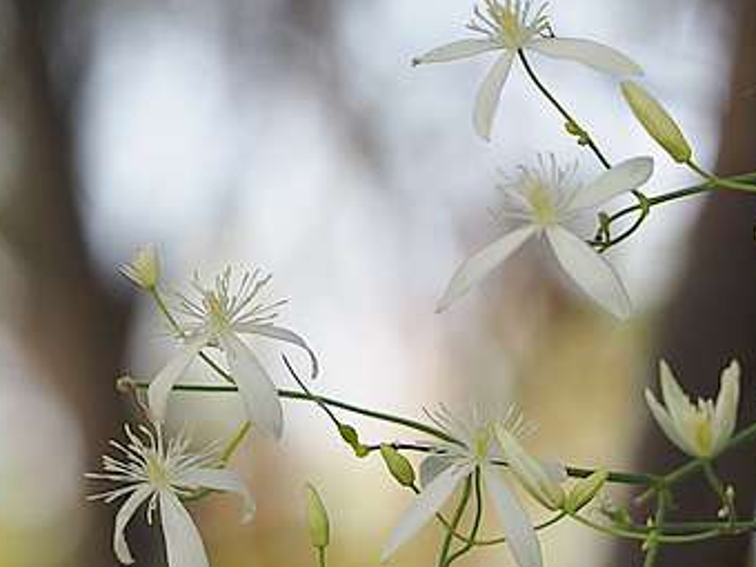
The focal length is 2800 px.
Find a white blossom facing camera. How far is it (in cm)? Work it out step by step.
Pixel: (514, 41)
Edges: (412, 61), (634, 61)
Size in pixels = 634 - 412 = 222 px
Actual size ≈ 2.7 cm
Distance = focal length · actual size / size in pixels = 2800 · 2.7 / 222 = 34.1 cm
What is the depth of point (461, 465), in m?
0.320
